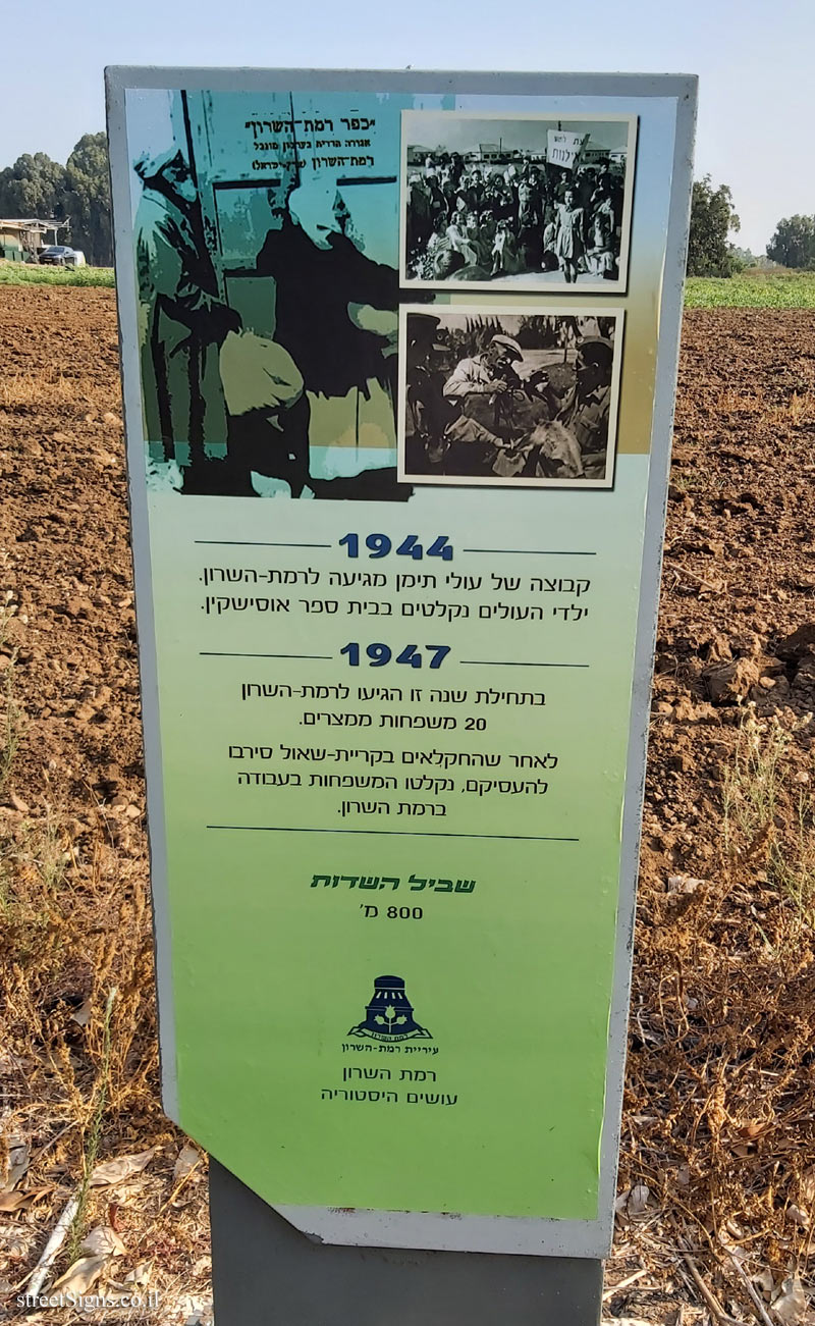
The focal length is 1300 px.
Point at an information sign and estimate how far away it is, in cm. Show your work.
Location: (395, 618)
Edge pixels: (395, 77), (403, 1247)
Size in the image = sqrt((403 - 395)^2 + (1247 - 77)^2) = 1170 px
True size ≈ 109.1 cm
Depth = focal length * true size / size in the image = 1300 * 109.1 / 1170 = 121.2 cm
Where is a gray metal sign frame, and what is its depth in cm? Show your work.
Location: (647, 616)
Edge pixels: (417, 74), (456, 1243)
Size in the image = sqrt((456 - 417)^2 + (1243 - 74)^2) = 1170 px
True size ≈ 106.9 cm
Depth = focal length * true size / size in the image = 1300 * 106.9 / 1170 = 118.8 cm
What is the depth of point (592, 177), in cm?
109.6
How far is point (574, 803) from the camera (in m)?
1.261
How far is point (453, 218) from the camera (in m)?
1.107
